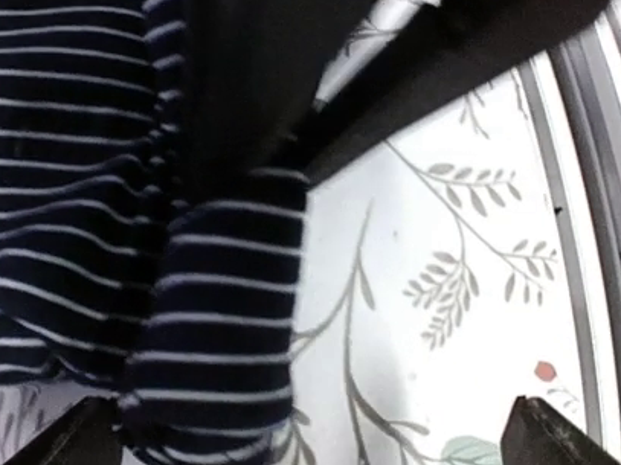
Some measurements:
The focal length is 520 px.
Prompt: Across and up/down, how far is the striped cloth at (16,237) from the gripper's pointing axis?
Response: left: 5.9 cm / up: 3.5 cm

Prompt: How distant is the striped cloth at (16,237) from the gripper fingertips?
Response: 7.0 cm

